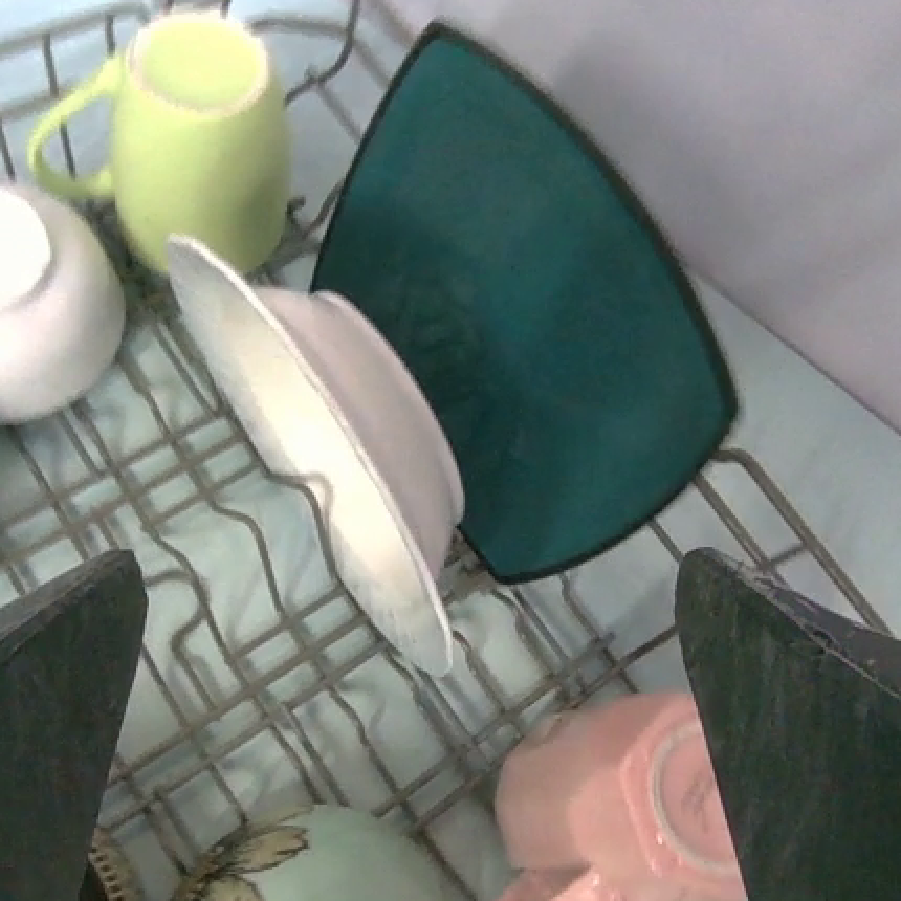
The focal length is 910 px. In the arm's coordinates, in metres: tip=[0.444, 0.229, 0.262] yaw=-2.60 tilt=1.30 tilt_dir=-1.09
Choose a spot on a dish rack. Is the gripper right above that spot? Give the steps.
Dish rack: pixel (300, 730)
Where the gripper would land: (298, 740)
Offset right in the image ≈ 0.000 m
Offset up in the image ≈ 0.004 m
Image right, in the arm's axes = (cos(yaw), sin(yaw)) = (cos(-2.60), sin(-2.60)) = (-0.857, -0.516)
Image up, in the arm's axes = (-sin(yaw), cos(yaw)) = (0.516, -0.857)
Move = offset right * image right + offset up * image up = 0.000 * (-0.857, -0.516) + 0.004 * (0.516, -0.857) = (0.002, -0.003) m
New position = tip + move = (0.444, 0.229) + (0.002, -0.003) = (0.446, 0.226) m
Length of the move = sqrt(0.002^2 + (-0.003)^2) = 0.004 m
Lined up (within 0.02 m)? 0.004 < 0.02, so yes
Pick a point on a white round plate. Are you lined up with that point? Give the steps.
White round plate: pixel (269, 380)
Where the gripper would land: (298, 740)
Offset right in the image ≈ -0.022 m
Offset up in the image ≈ 0.134 m
Image right, in the arm's axes = (cos(yaw), sin(yaw)) = (cos(-2.60), sin(-2.60)) = (-0.857, -0.516)
Image up, in the arm's axes = (-sin(yaw), cos(yaw)) = (0.516, -0.857)
Move = offset right * image right + offset up * image up = -0.022 * (-0.857, -0.516) + 0.134 * (0.516, -0.857) = (0.088, -0.103) m
New position = tip + move = (0.444, 0.229) + (0.088, -0.103) = (0.532, 0.126) m
Length of the move = sqrt(0.088^2 + (-0.103)^2) = 0.135 m
Lined up (within 0.02 m)? 0.135 >= 0.02, so no
